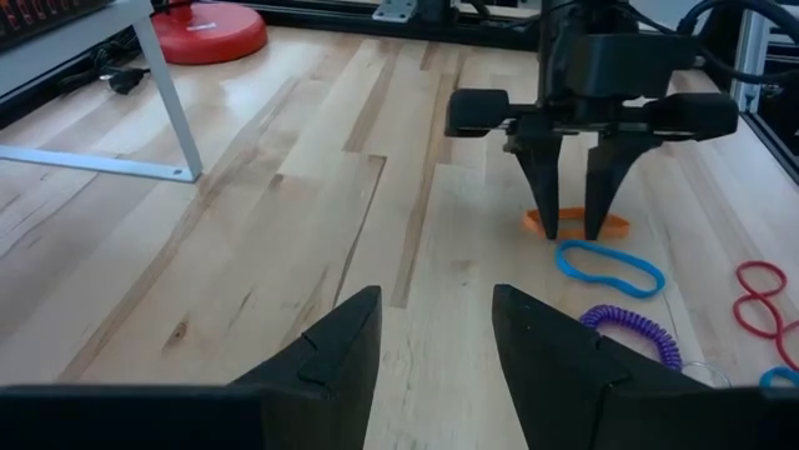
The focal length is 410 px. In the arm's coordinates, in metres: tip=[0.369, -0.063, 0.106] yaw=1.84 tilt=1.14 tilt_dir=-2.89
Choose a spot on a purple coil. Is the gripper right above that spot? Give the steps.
Purple coil: pixel (606, 313)
Going straight down, the gripper lands at: (412, 447)
Offset right in the image: about 0.121 m
Offset up in the image: about 0.077 m
Image right, in the arm's axes = (cos(yaw), sin(yaw)) = (cos(1.84), sin(1.84)) = (-0.266, 0.964)
Image up, in the arm's axes = (-sin(yaw), cos(yaw)) = (-0.964, -0.266)
Move = offset right * image right + offset up * image up = 0.121 * (-0.266, 0.964) + 0.077 * (-0.964, -0.266) = (-0.106, 0.096) m
Goal = tip + move = (0.369, -0.063) + (-0.106, 0.096) = (0.263, 0.033) m
Length of the move = sqrt((-0.106)^2 + 0.096^2) = 0.143 m
Lined up (within 0.02 m)? 0.143 >= 0.02, so no
